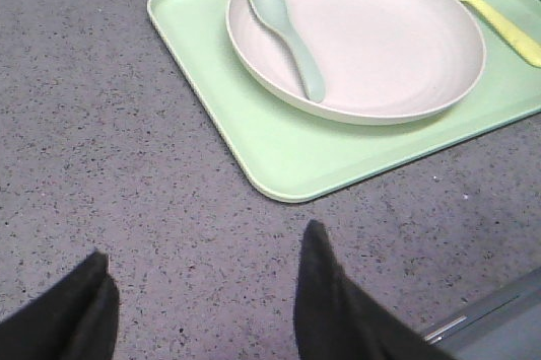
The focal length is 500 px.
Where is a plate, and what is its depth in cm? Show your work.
Position in the image: (397, 48)
Opposite edges: (231, 41), (483, 41)
Size in the image = 483 − 231 = 252 px
Real size ≈ 21.9 cm
Depth = focal length × real size ÷ size in the image = 500 × 21.9 ÷ 252 = 43.5 cm
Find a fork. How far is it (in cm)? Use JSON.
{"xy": [522, 43], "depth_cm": 47.8}
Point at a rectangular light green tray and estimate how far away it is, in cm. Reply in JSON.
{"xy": [295, 155], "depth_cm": 38.0}
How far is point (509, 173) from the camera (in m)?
0.385
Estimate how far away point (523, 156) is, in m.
0.396
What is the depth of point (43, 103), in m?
0.400
